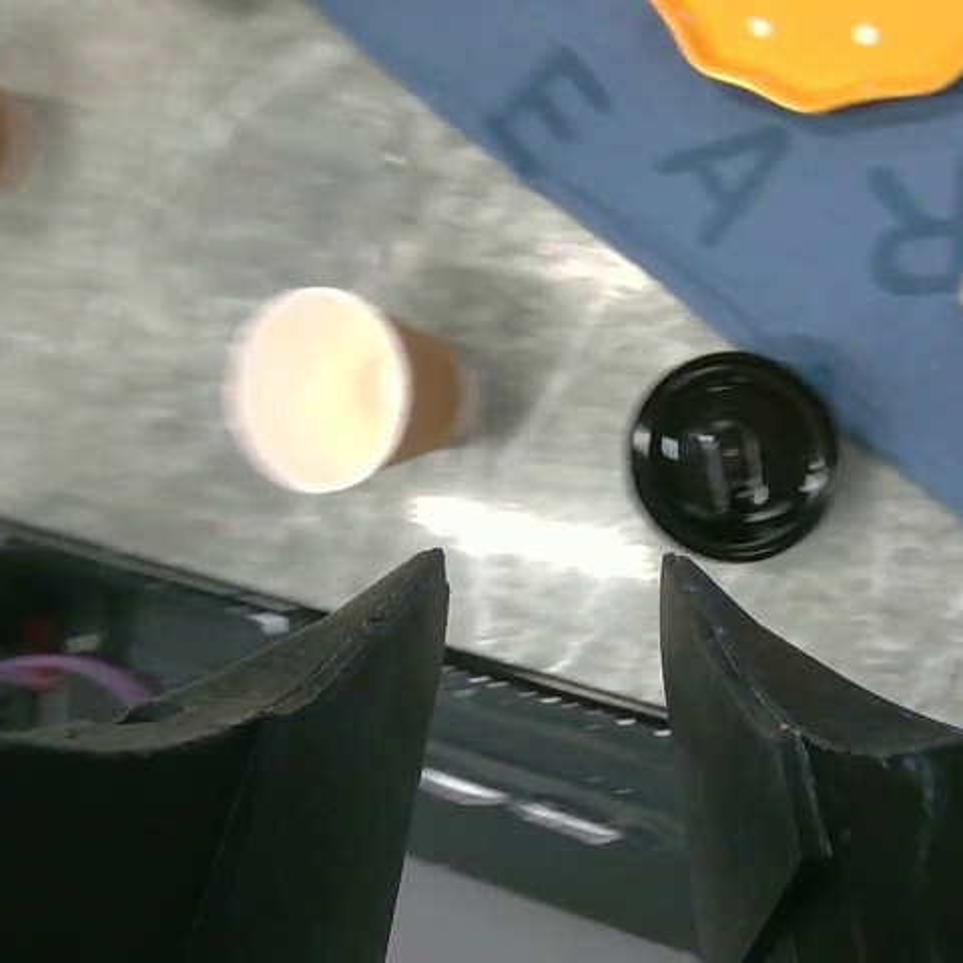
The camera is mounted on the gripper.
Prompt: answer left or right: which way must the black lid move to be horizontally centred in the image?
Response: left

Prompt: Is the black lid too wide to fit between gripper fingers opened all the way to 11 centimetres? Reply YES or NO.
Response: NO

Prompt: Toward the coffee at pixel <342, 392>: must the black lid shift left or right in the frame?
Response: left

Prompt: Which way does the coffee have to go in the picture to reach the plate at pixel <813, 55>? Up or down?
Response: up

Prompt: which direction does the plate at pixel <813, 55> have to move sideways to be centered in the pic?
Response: left

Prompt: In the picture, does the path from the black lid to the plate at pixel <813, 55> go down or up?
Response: up

